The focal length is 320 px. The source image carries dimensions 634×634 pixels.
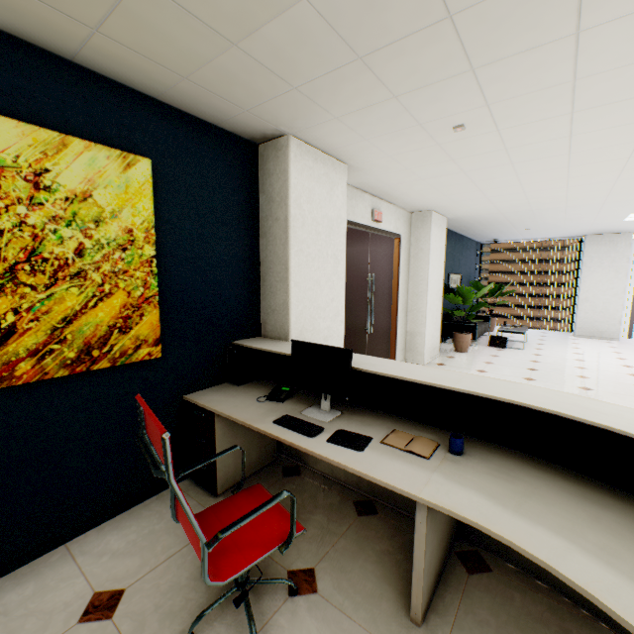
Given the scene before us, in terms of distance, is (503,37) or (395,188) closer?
(503,37)

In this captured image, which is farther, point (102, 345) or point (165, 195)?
point (165, 195)

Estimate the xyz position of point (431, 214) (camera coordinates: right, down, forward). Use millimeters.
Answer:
(2171, -1946, 6016)

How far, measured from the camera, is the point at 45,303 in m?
1.86

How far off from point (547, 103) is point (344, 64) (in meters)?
1.56

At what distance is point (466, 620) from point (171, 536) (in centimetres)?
181

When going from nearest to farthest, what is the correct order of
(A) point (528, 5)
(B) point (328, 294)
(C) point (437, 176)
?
(A) point (528, 5), (B) point (328, 294), (C) point (437, 176)

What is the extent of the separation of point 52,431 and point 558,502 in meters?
2.80

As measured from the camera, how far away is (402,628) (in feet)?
5.20

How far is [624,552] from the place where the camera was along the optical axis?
1175 millimetres

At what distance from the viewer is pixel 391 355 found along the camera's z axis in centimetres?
619

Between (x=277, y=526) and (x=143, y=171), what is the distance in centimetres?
241

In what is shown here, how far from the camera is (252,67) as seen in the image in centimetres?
194

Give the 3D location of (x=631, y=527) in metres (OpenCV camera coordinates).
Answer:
(1.28, 0.86, 1.29)

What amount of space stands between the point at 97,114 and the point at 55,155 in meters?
0.41

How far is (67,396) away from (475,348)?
8100 millimetres

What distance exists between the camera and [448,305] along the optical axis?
29.1 feet

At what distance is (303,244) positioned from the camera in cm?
312

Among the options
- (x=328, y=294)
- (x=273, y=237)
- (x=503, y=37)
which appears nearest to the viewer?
(x=503, y=37)

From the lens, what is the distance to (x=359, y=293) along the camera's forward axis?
505 cm

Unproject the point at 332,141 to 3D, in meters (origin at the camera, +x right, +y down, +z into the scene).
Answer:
(0.14, -1.65, 2.97)

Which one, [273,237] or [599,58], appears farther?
[273,237]

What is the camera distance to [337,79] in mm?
2047
